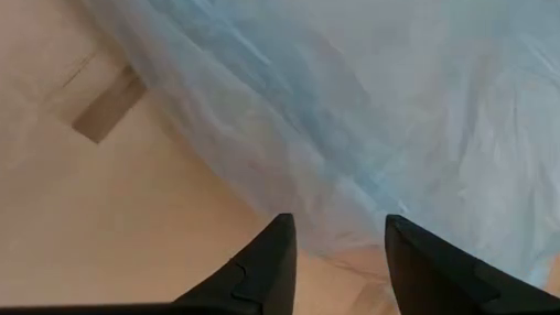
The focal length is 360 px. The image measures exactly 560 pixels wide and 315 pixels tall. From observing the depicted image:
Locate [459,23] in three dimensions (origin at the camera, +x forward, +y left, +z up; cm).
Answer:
(19.6, -10.2, 7.6)

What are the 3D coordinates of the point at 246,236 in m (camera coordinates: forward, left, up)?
(0.147, 0.013, -0.032)

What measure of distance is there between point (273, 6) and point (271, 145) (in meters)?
0.056

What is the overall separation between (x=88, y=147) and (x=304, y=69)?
0.283 ft

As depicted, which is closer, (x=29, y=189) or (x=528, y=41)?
(x=29, y=189)

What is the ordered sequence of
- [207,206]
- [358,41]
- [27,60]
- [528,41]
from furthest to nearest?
[528,41] → [358,41] → [207,206] → [27,60]

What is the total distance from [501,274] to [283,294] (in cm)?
4.5

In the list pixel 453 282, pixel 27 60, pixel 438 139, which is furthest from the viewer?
pixel 438 139

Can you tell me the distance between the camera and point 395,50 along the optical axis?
0.175 metres

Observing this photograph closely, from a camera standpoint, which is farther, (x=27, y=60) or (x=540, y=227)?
(x=540, y=227)

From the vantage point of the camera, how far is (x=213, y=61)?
0.446 ft

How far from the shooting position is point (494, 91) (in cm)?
21.3

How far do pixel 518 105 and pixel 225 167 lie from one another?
20.3 centimetres

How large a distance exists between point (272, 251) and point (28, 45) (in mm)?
96

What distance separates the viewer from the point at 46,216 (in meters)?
0.116

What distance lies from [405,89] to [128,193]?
0.137 meters

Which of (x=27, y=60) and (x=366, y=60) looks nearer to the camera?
(x=27, y=60)

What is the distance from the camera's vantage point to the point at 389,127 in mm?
177

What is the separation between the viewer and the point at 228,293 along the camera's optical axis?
60 mm

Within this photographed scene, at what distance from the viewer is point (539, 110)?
23.6 centimetres

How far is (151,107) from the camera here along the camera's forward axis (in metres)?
0.127

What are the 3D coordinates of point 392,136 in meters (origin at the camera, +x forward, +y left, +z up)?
(0.178, -0.058, 0.011)

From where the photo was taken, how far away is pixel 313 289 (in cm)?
16.5
